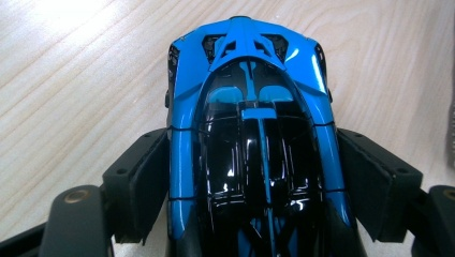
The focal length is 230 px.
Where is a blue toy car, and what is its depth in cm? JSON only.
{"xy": [260, 202], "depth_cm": 7.4}
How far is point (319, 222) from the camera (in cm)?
7.4
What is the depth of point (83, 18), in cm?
13.5
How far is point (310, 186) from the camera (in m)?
0.076
